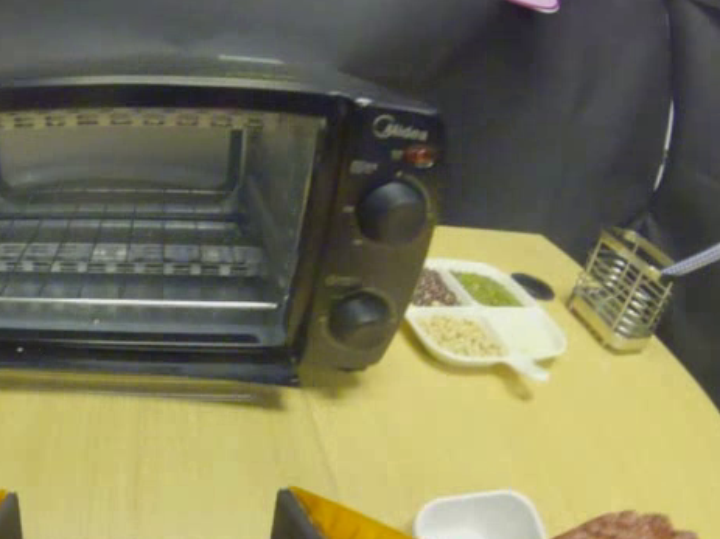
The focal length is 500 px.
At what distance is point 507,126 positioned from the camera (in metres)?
0.721

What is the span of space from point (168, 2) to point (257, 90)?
401 millimetres

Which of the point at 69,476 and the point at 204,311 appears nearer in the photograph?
the point at 69,476

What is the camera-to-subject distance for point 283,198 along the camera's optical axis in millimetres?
301

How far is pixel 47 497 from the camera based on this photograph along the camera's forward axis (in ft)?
0.596

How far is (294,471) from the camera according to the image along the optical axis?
249 millimetres

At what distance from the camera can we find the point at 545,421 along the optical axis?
1.125ft

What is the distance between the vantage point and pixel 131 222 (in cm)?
37.1

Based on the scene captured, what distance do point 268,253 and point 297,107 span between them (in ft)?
0.467

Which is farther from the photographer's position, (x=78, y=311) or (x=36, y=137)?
(x=36, y=137)

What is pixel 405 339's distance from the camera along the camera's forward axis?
1.288 ft

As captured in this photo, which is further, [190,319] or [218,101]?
[190,319]

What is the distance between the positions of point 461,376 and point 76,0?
0.580 meters

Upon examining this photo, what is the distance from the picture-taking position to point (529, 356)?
394mm

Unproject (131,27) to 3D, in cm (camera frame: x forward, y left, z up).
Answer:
(46.6, 22.4, 32.6)

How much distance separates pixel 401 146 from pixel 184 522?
229 millimetres

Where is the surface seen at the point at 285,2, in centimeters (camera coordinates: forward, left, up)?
(52.6, 5.2, 37.0)
